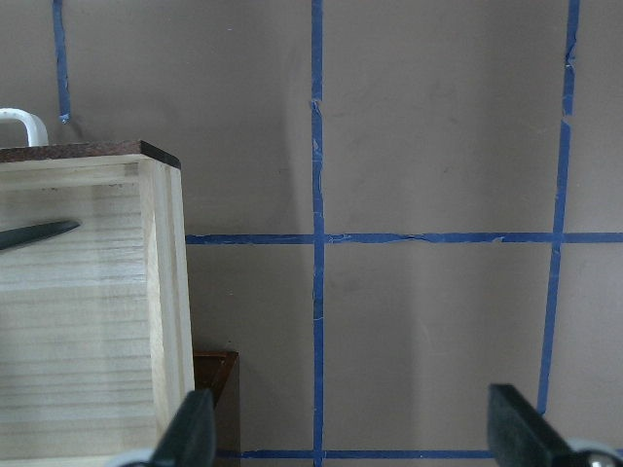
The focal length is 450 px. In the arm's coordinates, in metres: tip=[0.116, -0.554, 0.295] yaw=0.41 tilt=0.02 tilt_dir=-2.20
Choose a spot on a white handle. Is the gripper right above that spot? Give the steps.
White handle: at (10, 116)
Where the gripper would land: (332, 260)
Gap right in the image ≈ -0.226 m
Gap up in the image ≈ 0.128 m
Image right, in the arm's axes = (cos(yaw), sin(yaw)) = (cos(0.41), sin(0.41)) = (0.917, 0.399)
Image up, in the arm's axes = (-sin(yaw), cos(yaw)) = (-0.399, 0.917)
Move = gap right × image right + gap up × image up = -0.226 × (0.917, 0.399) + 0.128 × (-0.399, 0.917) = (-0.258, 0.027) m
New position = tip + move = (0.116, -0.554) + (-0.258, 0.027) = (-0.142, -0.527) m
Distance to move = √((-0.258)² + 0.027²) = 0.259 m
Lined up (within 0.02 m)? 0.259 ≥ 0.02, so no
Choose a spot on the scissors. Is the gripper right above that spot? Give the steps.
Scissors: at (16, 237)
Where the gripper would land: (332, 260)
Gap right in the image ≈ -0.240 m
Gap up in the image ≈ 0.040 m
Image right, in the arm's axes = (cos(yaw), sin(yaw)) = (cos(0.41), sin(0.41)) = (0.917, 0.399)
Image up, in the arm's axes = (-sin(yaw), cos(yaw)) = (-0.399, 0.917)
Move = gap right × image right + gap up × image up = -0.240 × (0.917, 0.399) + 0.040 × (-0.399, 0.917) = (-0.236, -0.059) m
New position = tip + move = (0.116, -0.554) + (-0.236, -0.059) = (-0.120, -0.613) m
Distance to move = √((-0.236)² + (-0.059)²) = 0.243 m
Lined up (within 0.02 m)? 0.243 ≥ 0.02, so no
